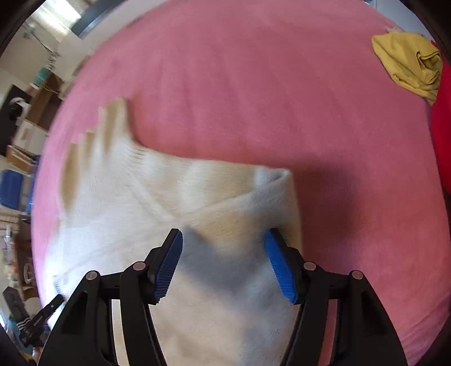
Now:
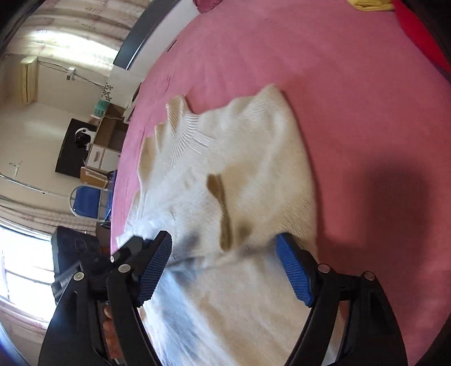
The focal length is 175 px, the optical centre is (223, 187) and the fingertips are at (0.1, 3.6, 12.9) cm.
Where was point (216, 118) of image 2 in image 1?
[173, 175]
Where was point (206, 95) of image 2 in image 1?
[158, 114]
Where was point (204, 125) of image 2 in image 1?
[152, 177]
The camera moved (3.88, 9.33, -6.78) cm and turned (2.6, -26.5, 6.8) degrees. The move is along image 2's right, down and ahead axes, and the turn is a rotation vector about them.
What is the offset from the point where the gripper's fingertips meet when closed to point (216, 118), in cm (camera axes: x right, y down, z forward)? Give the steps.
Match in image 1: (173, 175)
Lens distortion: small
Without the rotation = (173, 175) rotated by (-2.6, 26.5, -6.8) degrees = (255, 184)
Shift in y = 184 - 118 = 66 px
Pixels from centre = 184 - 187 = -3 px
Depth = (focal length · move down - pixels from centre · move ahead) / shift = (175 · 9.33 - (-3) · (-6.78)) / 66 = (1632.75 - 20.34) / 66 = 1612.41 / 66 = 24.4 cm
Right of the camera ≈ -1.0 cm
Down from the camera ≈ -10.4 cm
Offset = (right, down, depth) - fingertips = (-1.0, -10.4, 24.4) - (0.1, 3.6, 12.9) = (-1.1, -14.0, 11.5) cm
Between the fingers? no
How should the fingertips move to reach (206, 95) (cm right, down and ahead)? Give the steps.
Match in image 1: (158, 114)
Lens distortion: too large to triangulate
Depth ≈ 29.4 cm
Right of the camera ≈ -3.2 cm
Down from the camera ≈ -17.5 cm
Offset = (right, down, depth) - fingertips = (-3.2, -17.5, 29.4) - (0.1, 3.6, 12.9) = (-3.3, -21.1, 16.5) cm
Between the fingers? no
